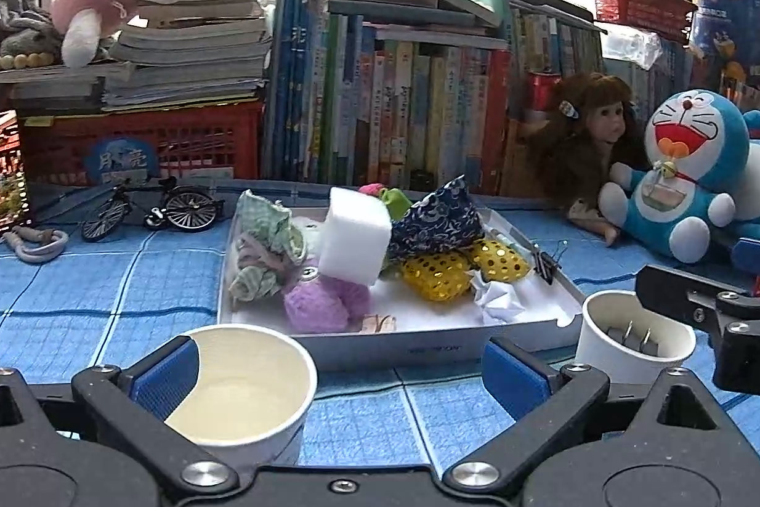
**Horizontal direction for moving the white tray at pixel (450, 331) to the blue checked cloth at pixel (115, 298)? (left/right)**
left

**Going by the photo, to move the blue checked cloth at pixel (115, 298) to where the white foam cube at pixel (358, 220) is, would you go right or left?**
right

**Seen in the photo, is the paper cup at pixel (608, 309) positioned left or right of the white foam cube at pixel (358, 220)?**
right

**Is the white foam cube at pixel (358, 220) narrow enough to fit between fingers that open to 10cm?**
yes

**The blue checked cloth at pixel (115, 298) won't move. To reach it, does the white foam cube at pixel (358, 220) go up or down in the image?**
down

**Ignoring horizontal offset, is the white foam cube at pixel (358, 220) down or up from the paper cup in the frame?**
up

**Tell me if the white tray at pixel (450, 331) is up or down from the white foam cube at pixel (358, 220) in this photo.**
down

